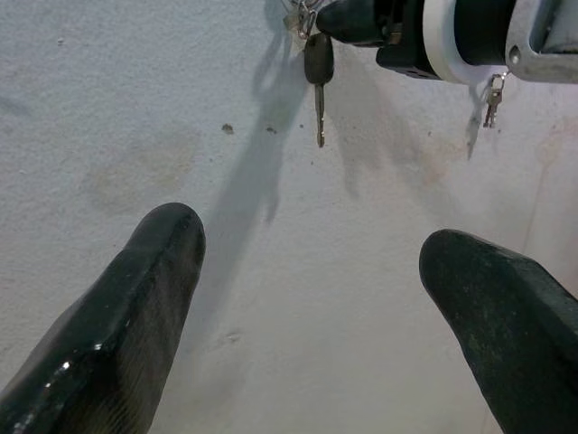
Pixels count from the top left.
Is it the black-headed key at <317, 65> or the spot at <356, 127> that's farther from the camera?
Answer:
spot at <356, 127>
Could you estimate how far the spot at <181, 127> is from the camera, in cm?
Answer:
23.2
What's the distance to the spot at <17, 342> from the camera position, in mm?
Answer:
232
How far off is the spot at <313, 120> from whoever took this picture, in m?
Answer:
0.277
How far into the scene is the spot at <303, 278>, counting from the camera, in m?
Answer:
0.333
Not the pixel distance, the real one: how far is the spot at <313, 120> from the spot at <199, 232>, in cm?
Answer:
19.9
